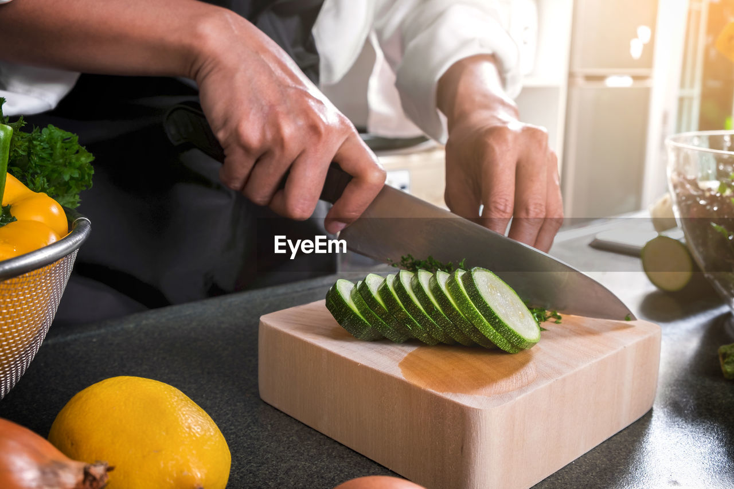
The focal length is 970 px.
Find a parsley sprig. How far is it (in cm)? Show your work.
Pixel: (425, 264)
Edges: (389, 261), (464, 266)
Size in pixels = √((464 − 389)² + (266 − 261)²) = 75 px
Physical size ≈ 4.8 cm
Distance from the camera = focal length × physical size ÷ size in pixels = 970 × 4.8 ÷ 75 = 62.1 cm
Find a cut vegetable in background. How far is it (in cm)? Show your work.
Pixel: (667, 263)
Edges: (650, 239), (684, 286)
Size in pixels = √((684 − 650)² + (286 − 239)²) = 58 px
Physical size ≈ 4.7 cm
Distance from the camera = focal length × physical size ÷ size in pixels = 970 × 4.7 ÷ 58 = 78.6 cm
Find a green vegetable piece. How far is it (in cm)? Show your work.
Pixel: (476, 313)
Edges: (448, 279), (510, 352)
Size in pixels = √((510 − 448)² + (352 − 279)²) = 96 px
Physical size ≈ 5.3 cm
Distance from the camera = focal length × physical size ÷ size in pixels = 970 × 5.3 ÷ 96 = 53.6 cm
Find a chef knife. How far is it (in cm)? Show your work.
Pixel: (432, 234)
Edges: (164, 124), (629, 315)
Size in pixels = √((629 − 164)² + (315 − 124)²) = 503 px
Physical size ≈ 33.7 cm
Distance from the camera = focal length × physical size ÷ size in pixels = 970 × 33.7 ÷ 503 = 65.0 cm
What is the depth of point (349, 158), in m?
0.658
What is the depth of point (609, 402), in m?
0.549
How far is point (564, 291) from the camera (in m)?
0.611
